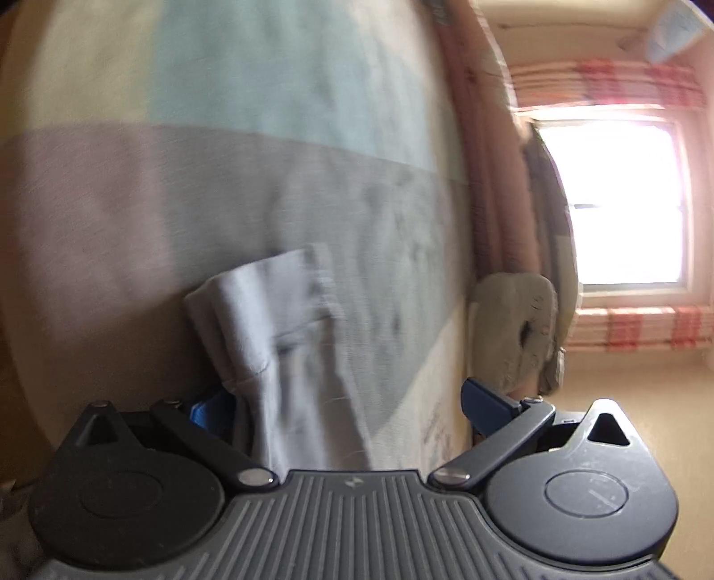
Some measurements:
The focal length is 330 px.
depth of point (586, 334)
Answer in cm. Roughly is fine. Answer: 211 cm
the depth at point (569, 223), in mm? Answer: 820 mm
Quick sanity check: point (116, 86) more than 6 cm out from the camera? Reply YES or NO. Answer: YES
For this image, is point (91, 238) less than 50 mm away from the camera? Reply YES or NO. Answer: NO
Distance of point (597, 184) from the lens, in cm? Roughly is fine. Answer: 195 cm
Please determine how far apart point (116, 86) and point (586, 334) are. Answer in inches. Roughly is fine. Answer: 110 in
